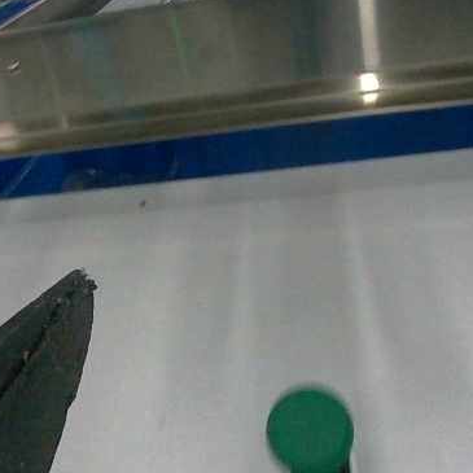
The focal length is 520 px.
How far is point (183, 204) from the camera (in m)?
0.439
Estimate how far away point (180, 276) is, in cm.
38.2
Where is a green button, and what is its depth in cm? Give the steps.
Position in the image: (307, 424)
Endpoints: (266, 430), (353, 430)
Span in pixels = 353 − 266 = 87 px
Actual span ≈ 3.6 cm
Depth = focal length × actual span / span in pixels = 520 × 3.6 / 87 = 21.5 cm
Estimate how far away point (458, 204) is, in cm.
38.6
